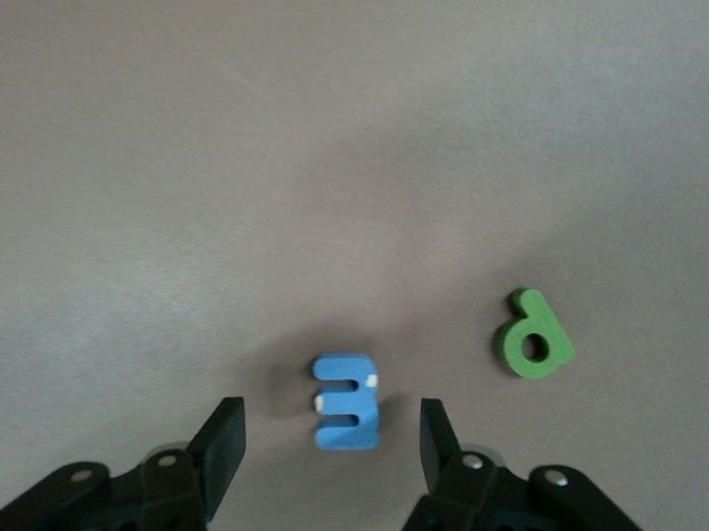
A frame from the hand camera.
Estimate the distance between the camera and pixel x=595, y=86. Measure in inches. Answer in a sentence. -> Measured from the camera, pixel x=595, y=86 is 6.3 in away.
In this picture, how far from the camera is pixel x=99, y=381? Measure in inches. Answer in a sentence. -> The scene depth at pixel x=99, y=381 is 6.6 in.
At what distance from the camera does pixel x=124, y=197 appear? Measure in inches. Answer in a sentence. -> In this image, the depth of pixel x=124, y=197 is roughly 6.4 in.
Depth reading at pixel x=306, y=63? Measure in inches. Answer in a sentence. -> The image puts pixel x=306, y=63 at a depth of 6.2 in.
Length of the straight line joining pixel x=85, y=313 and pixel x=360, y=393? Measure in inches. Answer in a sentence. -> The 3D distance between pixel x=85, y=313 and pixel x=360, y=393 comes to 4.4 in.
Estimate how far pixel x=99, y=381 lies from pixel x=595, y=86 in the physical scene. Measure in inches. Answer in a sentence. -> Pixel x=595, y=86 and pixel x=99, y=381 sit about 8.8 in from each other.
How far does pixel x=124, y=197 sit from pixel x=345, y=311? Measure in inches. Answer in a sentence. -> The direct distance between pixel x=345, y=311 and pixel x=124, y=197 works out to 3.7 in.
